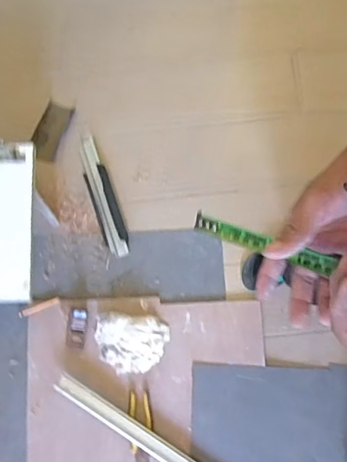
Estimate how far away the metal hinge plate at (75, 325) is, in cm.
120.7
